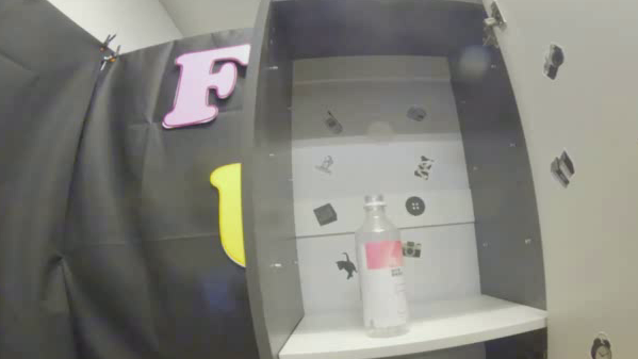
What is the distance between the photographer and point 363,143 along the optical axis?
74.8 cm

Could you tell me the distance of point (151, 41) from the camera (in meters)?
2.21

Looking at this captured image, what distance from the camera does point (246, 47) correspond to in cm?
112.8

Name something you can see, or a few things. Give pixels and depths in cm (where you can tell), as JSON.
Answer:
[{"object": "white shelf", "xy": [461, 325], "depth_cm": 39.3}, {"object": "grey cabinet", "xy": [265, 191]}, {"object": "clear bottle", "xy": [382, 265]}]

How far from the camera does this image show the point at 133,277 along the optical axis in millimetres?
852

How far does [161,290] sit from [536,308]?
0.91 meters

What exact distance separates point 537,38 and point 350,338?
53.6 cm

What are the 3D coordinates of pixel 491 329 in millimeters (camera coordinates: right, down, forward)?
(209, 210, 342)

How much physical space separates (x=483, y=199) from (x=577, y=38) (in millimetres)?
415

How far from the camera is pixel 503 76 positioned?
1.602 feet

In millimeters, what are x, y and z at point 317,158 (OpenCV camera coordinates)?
(-4, -53, 743)

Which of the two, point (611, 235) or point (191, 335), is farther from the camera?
point (191, 335)

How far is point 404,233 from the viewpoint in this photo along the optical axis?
675 millimetres

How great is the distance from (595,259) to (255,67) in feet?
1.64

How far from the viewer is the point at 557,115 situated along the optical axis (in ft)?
1.11

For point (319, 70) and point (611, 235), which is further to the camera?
point (319, 70)

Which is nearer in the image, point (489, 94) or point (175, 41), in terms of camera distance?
point (489, 94)

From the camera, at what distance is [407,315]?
0.41 m
